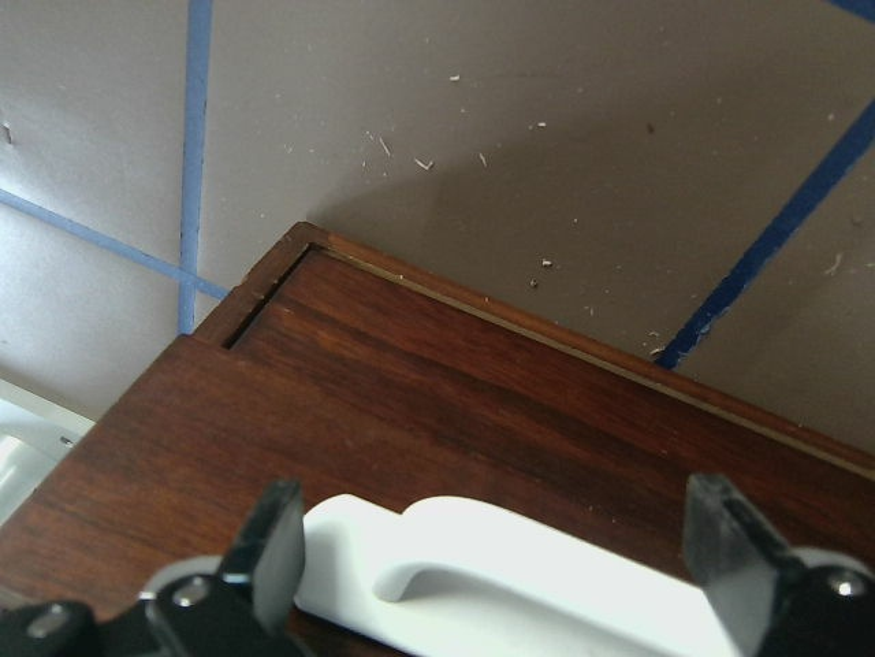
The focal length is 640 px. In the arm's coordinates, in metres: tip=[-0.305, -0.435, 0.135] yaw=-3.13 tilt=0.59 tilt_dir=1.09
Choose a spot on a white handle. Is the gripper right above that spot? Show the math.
White handle: pixel (532, 553)
Where the gripper would land: (494, 482)
Gap right in the image ≈ 0.014 m
Gap up in the image ≈ 0.000 m
Image right, in the arm's axes = (cos(yaw), sin(yaw)) = (cos(-3.13), sin(-3.13)) = (-1.000, -0.012)
Image up, in the arm's axes = (-sin(yaw), cos(yaw)) = (0.012, -1.000)
Move = gap right * image right + gap up * image up = 0.014 * (-1.000, -0.012) + 0.000 * (0.012, -1.000) = (-0.014, 0.000) m
Target = tip + move = (-0.305, -0.435) + (-0.014, 0.000) = (-0.319, -0.435) m
Length of the move = sqrt((-0.014)^2 + 0.000^2) = 0.014 m
Lined up (within 0.02 m)? 0.014 < 0.02, so yes
